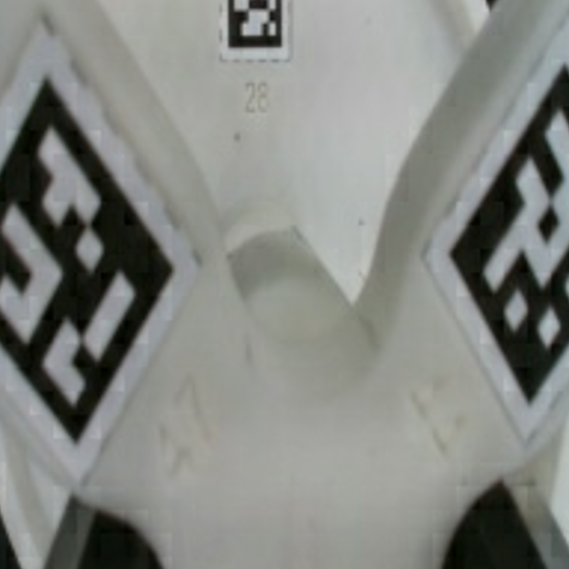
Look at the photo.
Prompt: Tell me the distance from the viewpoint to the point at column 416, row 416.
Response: Approx. 2.8 in

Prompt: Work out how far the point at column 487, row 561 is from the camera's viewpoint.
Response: Approx. 2.8 in

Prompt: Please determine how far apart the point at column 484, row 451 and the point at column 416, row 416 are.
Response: Approx. 0.5 in

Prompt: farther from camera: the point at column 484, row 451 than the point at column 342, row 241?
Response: No

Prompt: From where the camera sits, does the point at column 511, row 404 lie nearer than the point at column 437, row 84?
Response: Yes

